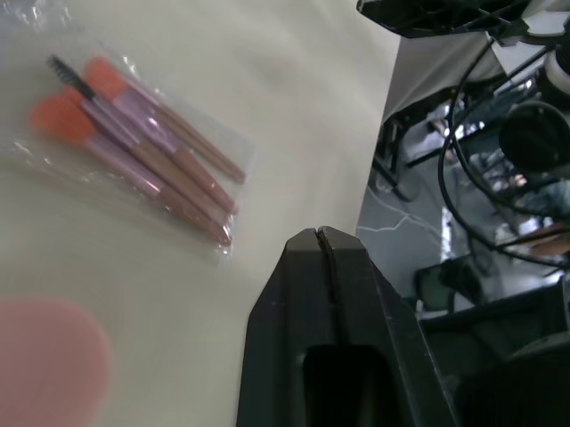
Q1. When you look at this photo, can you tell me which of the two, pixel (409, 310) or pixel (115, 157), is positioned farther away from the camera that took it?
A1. Pixel (115, 157)

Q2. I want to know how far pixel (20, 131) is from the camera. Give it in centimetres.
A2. 15.6 cm

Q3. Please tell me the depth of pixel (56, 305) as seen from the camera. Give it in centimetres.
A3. 13.9 cm

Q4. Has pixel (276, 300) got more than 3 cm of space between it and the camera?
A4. Yes

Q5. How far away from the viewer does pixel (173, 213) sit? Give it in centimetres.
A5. 18.9 cm

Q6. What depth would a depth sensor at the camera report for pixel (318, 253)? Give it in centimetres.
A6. 7.4 cm

